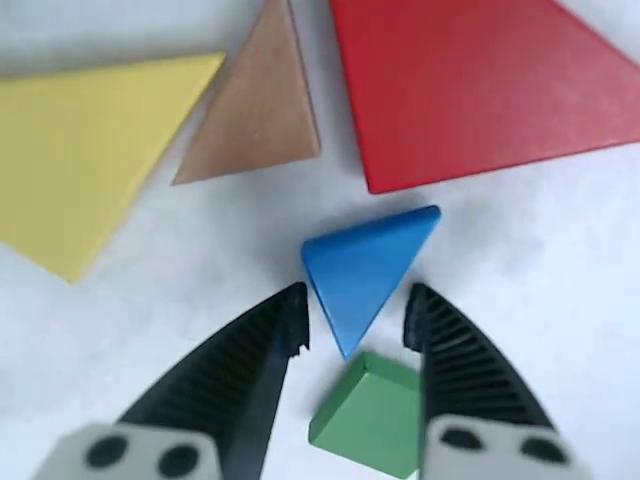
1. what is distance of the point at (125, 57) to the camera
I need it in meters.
0.102 meters
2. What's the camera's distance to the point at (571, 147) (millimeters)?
102 millimeters
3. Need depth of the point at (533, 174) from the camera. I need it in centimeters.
11.8 centimeters
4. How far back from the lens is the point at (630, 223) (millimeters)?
126 millimeters
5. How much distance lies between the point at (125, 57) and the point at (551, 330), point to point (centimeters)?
14.1 centimeters
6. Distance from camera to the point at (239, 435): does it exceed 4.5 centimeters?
yes
